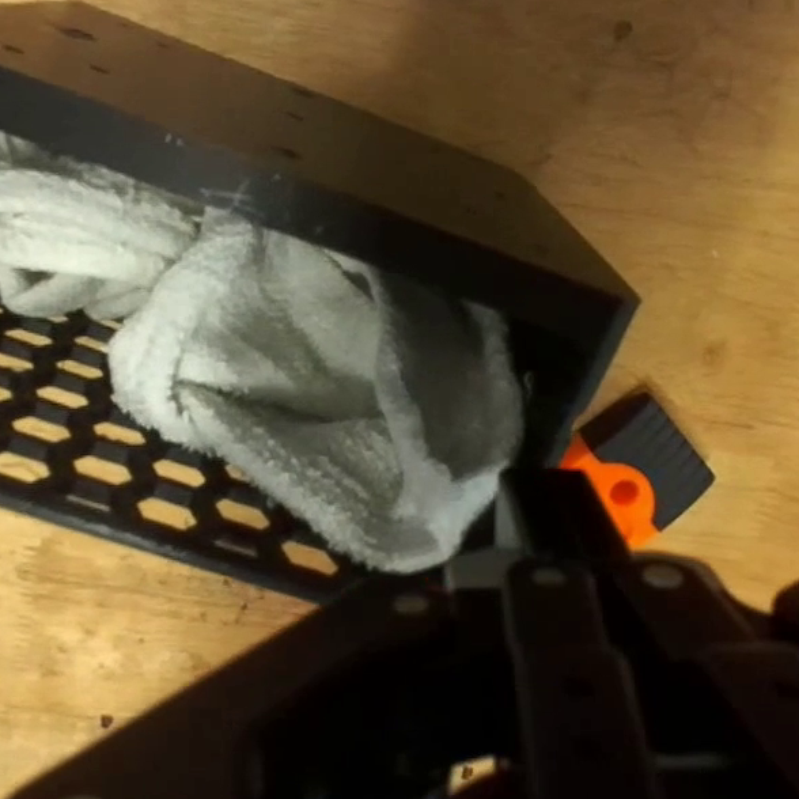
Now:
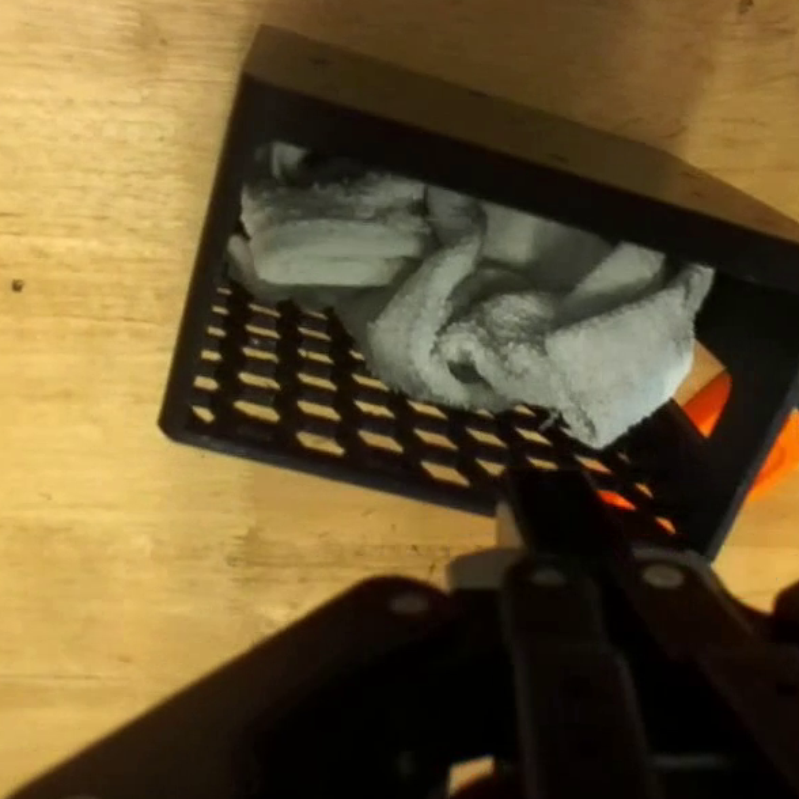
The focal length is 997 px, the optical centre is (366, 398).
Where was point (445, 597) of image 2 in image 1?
on the gripper
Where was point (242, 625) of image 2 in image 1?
[30, 646]
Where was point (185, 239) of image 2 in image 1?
out of view
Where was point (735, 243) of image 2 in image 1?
[496, 259]
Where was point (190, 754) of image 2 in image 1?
on the gripper
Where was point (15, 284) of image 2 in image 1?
out of view
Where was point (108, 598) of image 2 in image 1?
out of view
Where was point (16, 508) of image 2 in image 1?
out of view
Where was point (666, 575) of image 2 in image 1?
on the gripper
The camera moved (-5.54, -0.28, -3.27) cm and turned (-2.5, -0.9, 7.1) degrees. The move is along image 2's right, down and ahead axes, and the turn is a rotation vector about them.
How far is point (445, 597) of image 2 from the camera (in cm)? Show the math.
Same point in image 1: it moves with the camera, so can't triangulate
Estimated depth ≈ 12.8 cm
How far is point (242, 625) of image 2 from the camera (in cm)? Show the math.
Same point in image 1: (30, 646)
Lens distortion: small
Corrected for the turn = (30, 646) rotated by (2.5, 0.9, -7.1) degrees = (81, 637)
Shift in x = 81 - 242 = -161 px
Pixels from centre = 81 - 366 = -285 px
Depth = (focal length × move right - pixels from centre × move ahead) / shift = (997 × (-5.54) - (-285) × (-3.27)) / (-161) = (-5523.38 - 931.95) / (-161) = -6455.33 / (-161) = 40.1 cm
